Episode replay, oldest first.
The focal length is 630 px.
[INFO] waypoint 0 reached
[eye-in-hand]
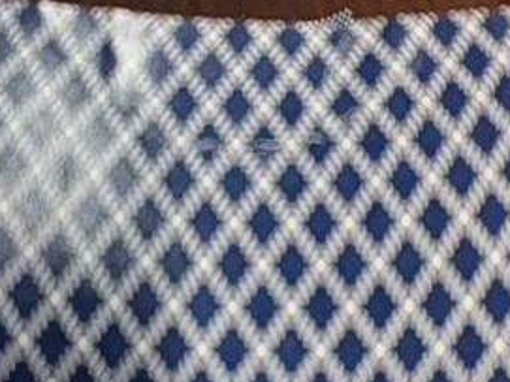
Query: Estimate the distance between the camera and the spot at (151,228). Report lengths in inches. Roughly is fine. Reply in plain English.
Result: Looks like 2 inches.
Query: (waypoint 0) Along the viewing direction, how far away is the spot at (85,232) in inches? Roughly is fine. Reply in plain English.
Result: The depth is 2 inches.
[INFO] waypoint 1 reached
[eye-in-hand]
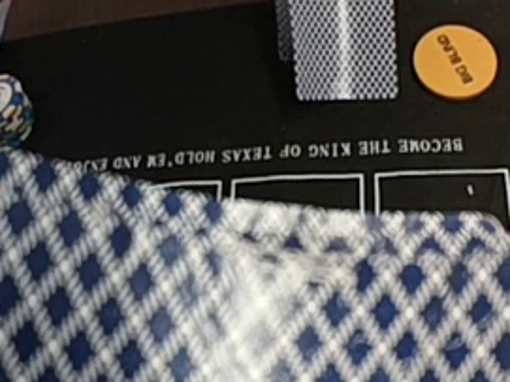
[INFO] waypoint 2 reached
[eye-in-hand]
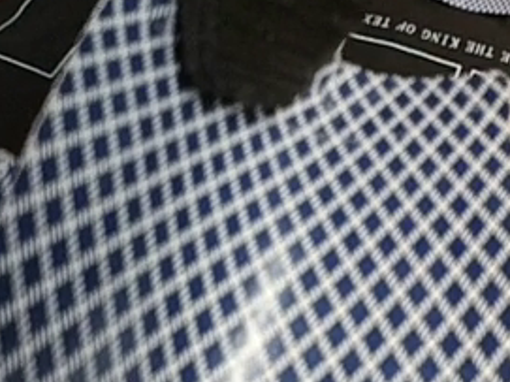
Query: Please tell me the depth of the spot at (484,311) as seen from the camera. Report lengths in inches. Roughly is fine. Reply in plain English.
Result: Estimated at 2 inches.
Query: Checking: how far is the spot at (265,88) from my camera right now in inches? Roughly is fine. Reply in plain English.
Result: It's 3 inches away.
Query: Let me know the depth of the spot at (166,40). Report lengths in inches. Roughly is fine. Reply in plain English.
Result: Its depth is about 3 inches.
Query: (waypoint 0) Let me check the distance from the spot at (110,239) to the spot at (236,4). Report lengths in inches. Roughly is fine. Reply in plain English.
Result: The distance is about 17 inches.
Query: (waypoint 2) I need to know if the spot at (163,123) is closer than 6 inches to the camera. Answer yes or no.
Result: yes
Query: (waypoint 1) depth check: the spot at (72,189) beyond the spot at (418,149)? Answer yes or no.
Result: no
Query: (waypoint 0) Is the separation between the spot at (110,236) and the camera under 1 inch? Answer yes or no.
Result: no
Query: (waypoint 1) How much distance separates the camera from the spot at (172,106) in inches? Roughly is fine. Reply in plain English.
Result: Around 15 inches.
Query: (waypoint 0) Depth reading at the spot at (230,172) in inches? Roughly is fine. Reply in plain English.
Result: 2 inches or so.
